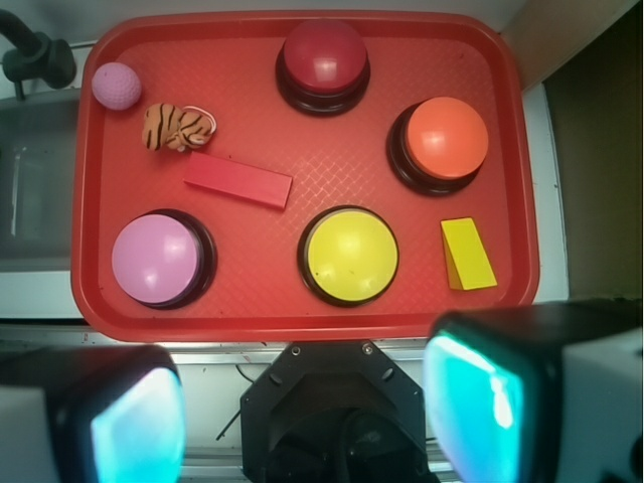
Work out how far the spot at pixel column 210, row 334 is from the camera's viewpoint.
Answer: roughly 27.4 centimetres
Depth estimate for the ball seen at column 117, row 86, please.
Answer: roughly 26.6 centimetres
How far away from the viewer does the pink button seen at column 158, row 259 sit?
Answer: roughly 25.7 centimetres
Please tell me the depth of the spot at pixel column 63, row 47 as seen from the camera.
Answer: roughly 28.2 centimetres
